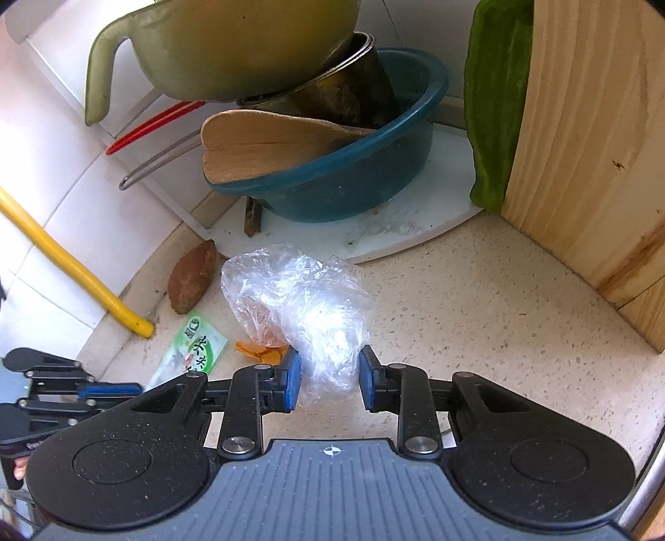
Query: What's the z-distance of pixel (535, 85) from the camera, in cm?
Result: About 9.5cm.
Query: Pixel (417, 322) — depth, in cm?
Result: About 18.6cm.
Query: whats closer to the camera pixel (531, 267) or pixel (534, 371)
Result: Pixel (534, 371).
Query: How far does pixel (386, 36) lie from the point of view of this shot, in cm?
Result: About 21.3cm.
